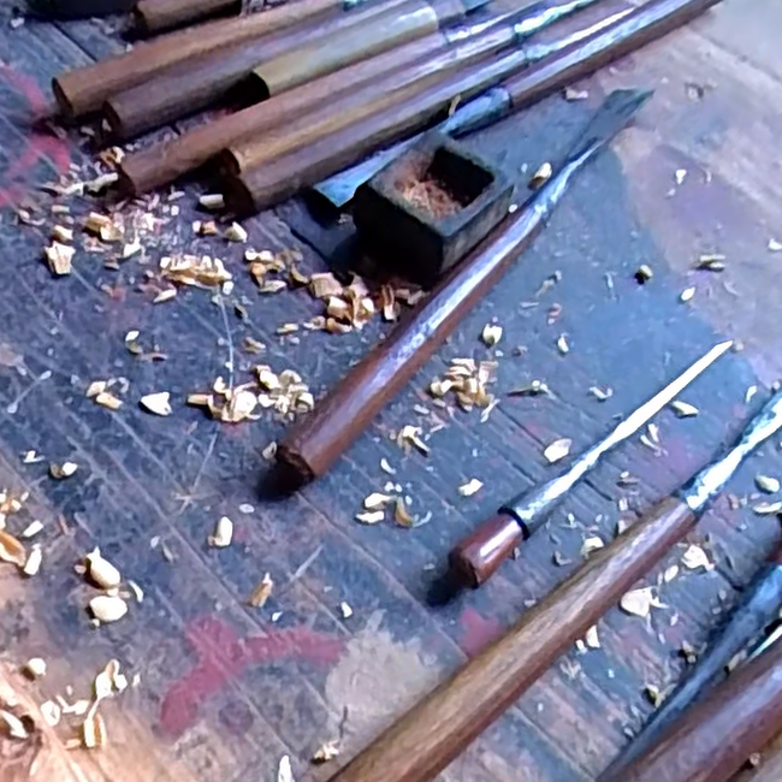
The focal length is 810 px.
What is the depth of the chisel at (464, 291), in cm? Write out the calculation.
Endpoints: (651, 89), (277, 480)
Actual size ≈ 22.0 cm
Apparent size = √((651 - 277)² + (480 - 89)²) = 541 px
Distance = focal length × actual size / apparent size = 810 × 22.0 / 541 = 32.9 cm
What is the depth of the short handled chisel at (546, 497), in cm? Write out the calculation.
Endpoints: (464, 586), (720, 343)
Actual size ≈ 12.4 cm
Apparent size = √((720 - 464)² + (586 - 343)²) = 353 px
Distance = focal length × actual size / apparent size = 810 × 12.4 / 353 = 28.5 cm
